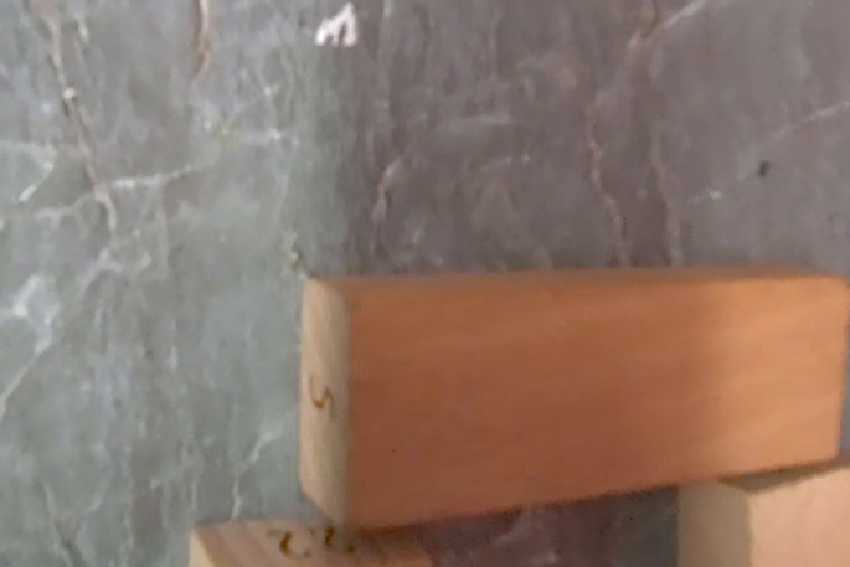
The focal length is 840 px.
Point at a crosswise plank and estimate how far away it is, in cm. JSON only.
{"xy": [573, 383], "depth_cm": 10.1}
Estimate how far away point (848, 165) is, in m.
0.14
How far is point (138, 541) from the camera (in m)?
0.10
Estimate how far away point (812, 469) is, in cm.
12.0
